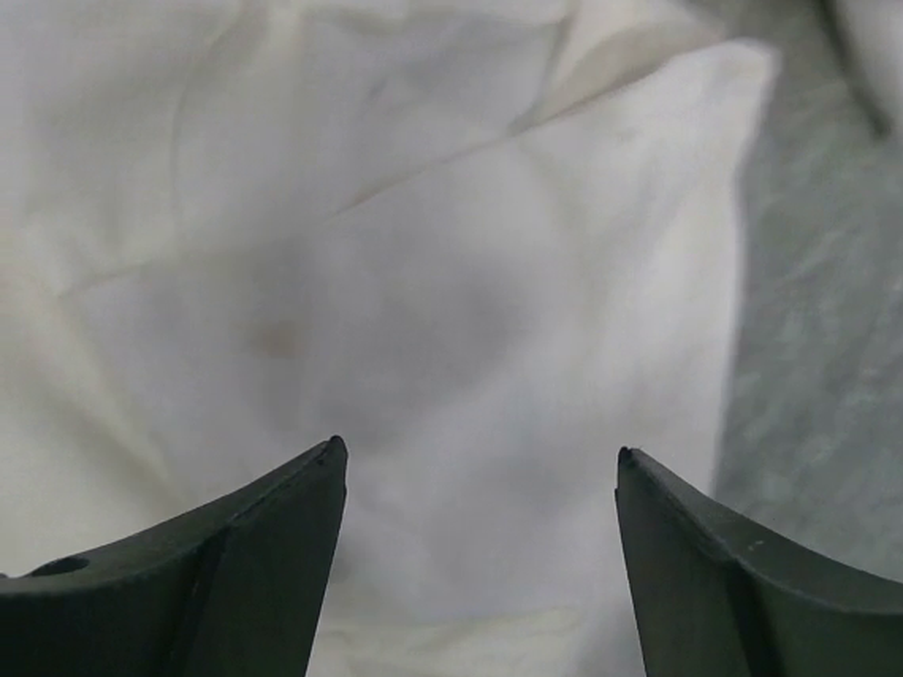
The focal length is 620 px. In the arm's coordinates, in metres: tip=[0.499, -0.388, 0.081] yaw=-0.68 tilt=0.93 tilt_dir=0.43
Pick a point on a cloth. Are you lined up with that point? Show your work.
Cloth: pixel (431, 230)
Going straight down, the gripper lands at: (395, 426)
Error right in the image ≈ 0.011 m
Error up in the image ≈ 0.061 m
Image right, in the arm's axes = (cos(yaw), sin(yaw)) = (cos(-0.68), sin(-0.68)) = (0.778, -0.629)
Image up, in the arm's axes = (-sin(yaw), cos(yaw)) = (0.629, 0.778)
Move = error right × image right + error up × image up = 0.011 × (0.778, -0.629) + 0.061 × (0.629, 0.778) = (0.047, 0.041) m
New position = tip + move = (0.499, -0.388) + (0.047, 0.041) = (0.546, -0.347) m
Distance to move = √(0.047² + 0.041²) = 0.062 m
Lined up (within 0.02 m)? 0.062 ≥ 0.02, so no
